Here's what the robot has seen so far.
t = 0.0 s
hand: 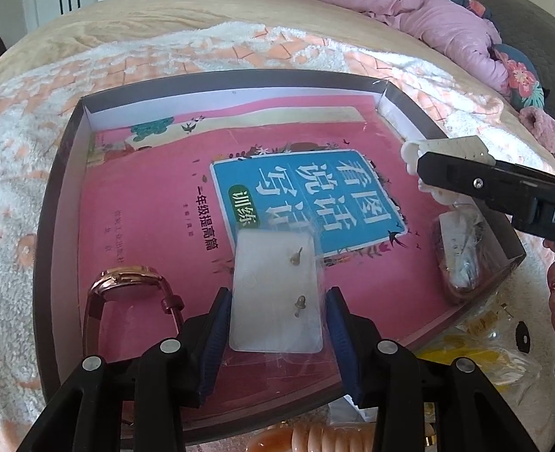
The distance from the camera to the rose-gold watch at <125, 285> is ten centimetres.
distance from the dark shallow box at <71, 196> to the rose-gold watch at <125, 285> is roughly eight centimetres
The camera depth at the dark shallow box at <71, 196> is thirteen centimetres.
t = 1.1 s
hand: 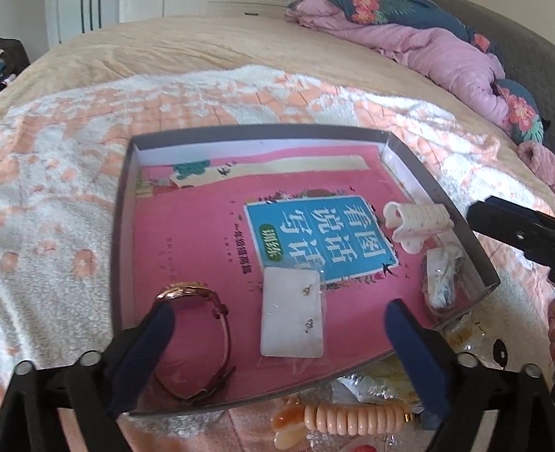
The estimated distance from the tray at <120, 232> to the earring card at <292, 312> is thirteen centimetres.
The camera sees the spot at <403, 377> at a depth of fourteen centimetres.
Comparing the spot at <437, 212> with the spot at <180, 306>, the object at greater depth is the spot at <437, 212>.
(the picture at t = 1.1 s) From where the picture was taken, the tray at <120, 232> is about sixteen centimetres away.
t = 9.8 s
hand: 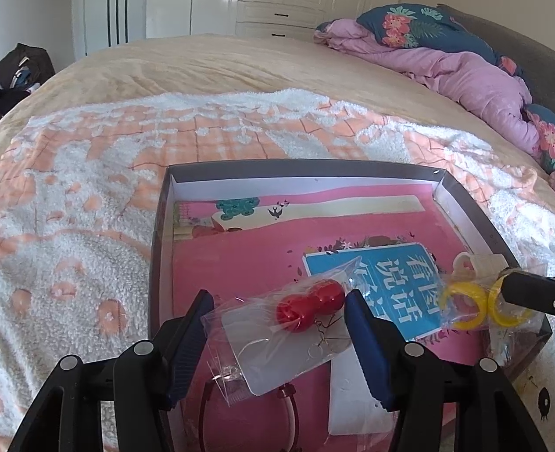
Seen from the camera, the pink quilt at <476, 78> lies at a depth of seventy-three centimetres.
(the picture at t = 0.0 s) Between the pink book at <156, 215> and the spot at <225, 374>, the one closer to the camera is the spot at <225, 374>.
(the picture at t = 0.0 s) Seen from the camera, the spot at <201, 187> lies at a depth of sixteen centimetres.
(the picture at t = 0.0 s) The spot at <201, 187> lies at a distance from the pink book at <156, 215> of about three centimetres.
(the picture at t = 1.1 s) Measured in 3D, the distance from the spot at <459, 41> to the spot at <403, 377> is one hundred twenty-four centimetres.
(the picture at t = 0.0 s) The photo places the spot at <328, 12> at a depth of seventy-three centimetres.
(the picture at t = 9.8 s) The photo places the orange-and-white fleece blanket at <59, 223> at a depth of nineteen centimetres.
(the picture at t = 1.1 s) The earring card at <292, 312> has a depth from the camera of seventeen centimetres.
